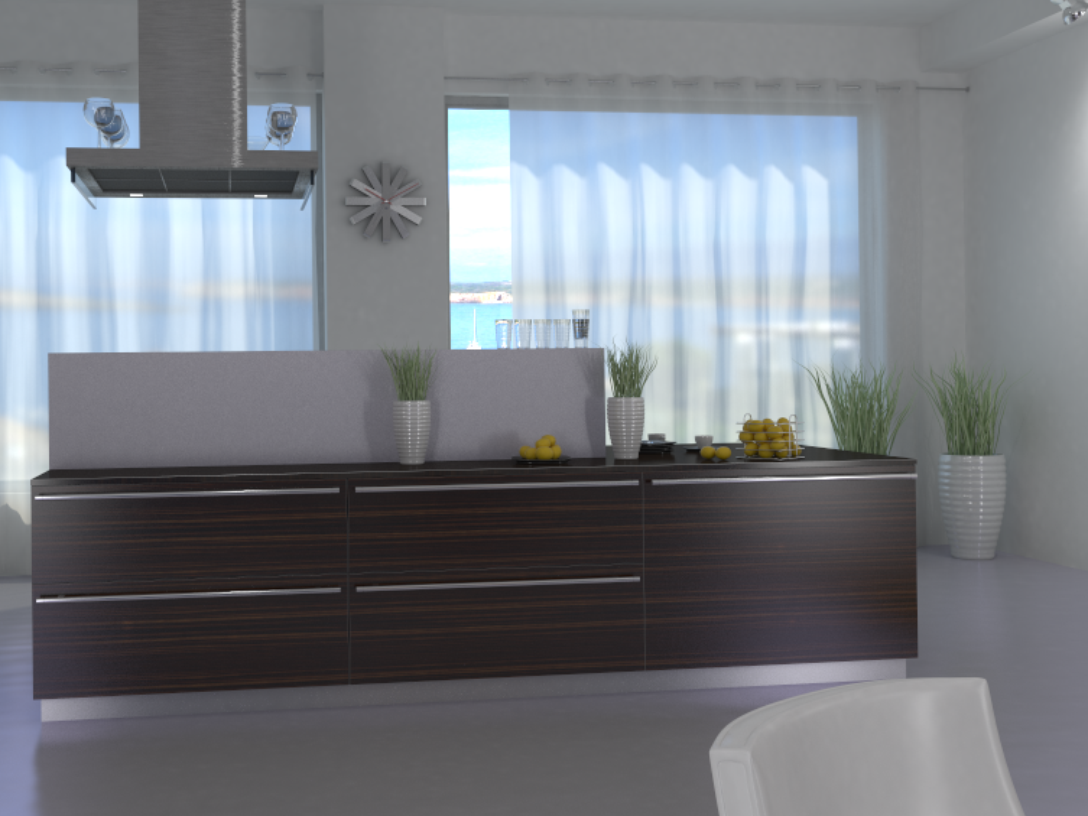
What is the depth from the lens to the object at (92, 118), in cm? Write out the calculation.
Edges: (102, 97), (98, 148)
True size across the view ≈ 20.4 cm
Size in the image = sqrt((102 - 98)^2 + (148 - 97)^2) = 51 px
Focal length ≈ 1280 px
Distance = focal length * true size / size in the image = 1280 * 20.4 / 51 = 512.0 cm
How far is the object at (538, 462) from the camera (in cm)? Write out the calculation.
Edges: (512, 460), (572, 459)
True size across the view ≈ 23.2 cm
Size in the image = sqrt((572 - 512)^2 + (460 - 459)^2) = 60 px
Distance = focal length * true size / size in the image = 1280 * 23.2 / 60 = 494.9 cm
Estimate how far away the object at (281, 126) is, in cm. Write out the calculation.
Edges: (281, 103), (281, 148)
True size across the view ≈ 19.0 cm
Size in the image = 148 - 103 = 45 px
Distance = focal length * true size / size in the image = 1280 * 19.0 / 45 = 540.4 cm
